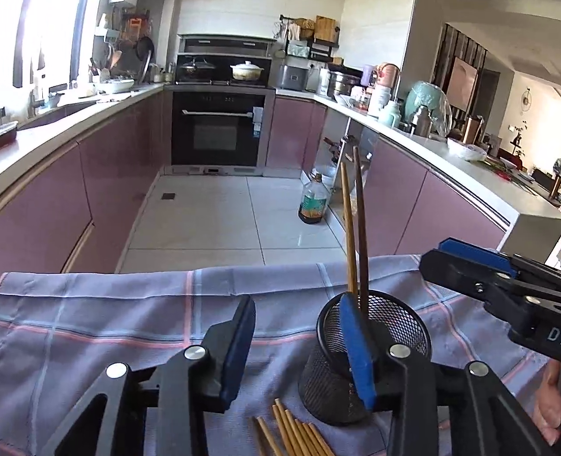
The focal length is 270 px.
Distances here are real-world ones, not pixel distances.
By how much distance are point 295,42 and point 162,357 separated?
2.776 metres

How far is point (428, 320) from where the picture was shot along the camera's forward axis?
11.75 inches

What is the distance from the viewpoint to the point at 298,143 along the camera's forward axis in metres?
2.310

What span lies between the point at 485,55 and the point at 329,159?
3565 millimetres

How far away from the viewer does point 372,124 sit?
1.253m

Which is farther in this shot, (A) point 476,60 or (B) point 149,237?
(A) point 476,60

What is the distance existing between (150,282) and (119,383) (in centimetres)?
25.2

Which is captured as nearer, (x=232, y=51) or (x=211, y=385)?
(x=211, y=385)

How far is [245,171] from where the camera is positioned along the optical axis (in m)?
2.372

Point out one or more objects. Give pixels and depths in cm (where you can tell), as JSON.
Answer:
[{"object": "black mesh cup", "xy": [331, 385]}, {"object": "oven", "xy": [218, 132], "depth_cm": 212.7}, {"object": "oil bottle", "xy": [312, 205], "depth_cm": 179.3}, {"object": "checked blue-grey cloth", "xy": [97, 326], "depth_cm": 22.6}]

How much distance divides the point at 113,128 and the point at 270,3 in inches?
81.53

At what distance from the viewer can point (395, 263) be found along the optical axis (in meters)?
0.379

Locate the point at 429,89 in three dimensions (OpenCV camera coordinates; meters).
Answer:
(0.890, -0.846, 1.304)

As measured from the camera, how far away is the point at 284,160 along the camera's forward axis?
7.827 feet

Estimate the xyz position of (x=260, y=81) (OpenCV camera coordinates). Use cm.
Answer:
(-19.6, -129.2, 215.3)

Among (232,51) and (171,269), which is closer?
(171,269)

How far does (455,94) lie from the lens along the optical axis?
285.6cm

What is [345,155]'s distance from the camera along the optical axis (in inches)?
66.35
